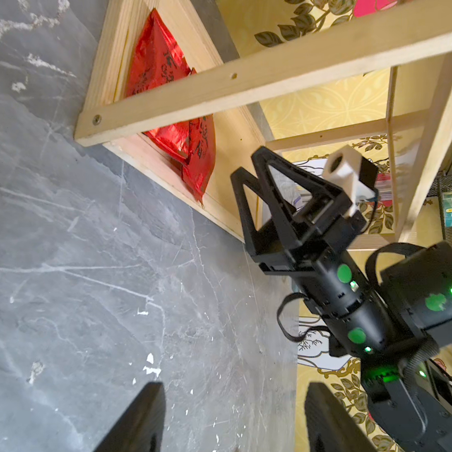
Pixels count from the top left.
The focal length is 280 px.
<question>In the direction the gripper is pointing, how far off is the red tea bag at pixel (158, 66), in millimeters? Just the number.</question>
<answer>159</answer>
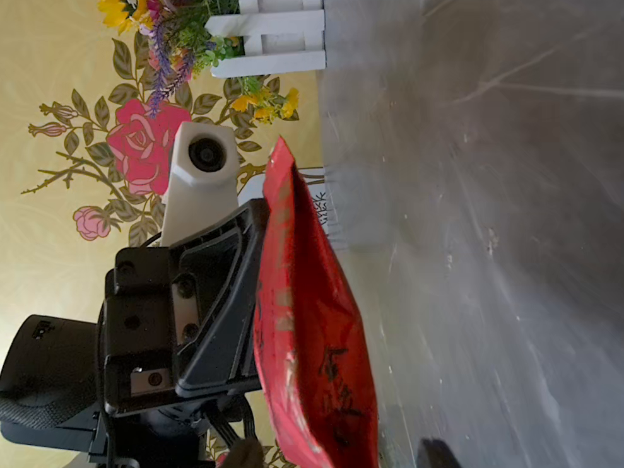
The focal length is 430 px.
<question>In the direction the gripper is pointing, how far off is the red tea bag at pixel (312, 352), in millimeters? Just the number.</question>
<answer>16</answer>
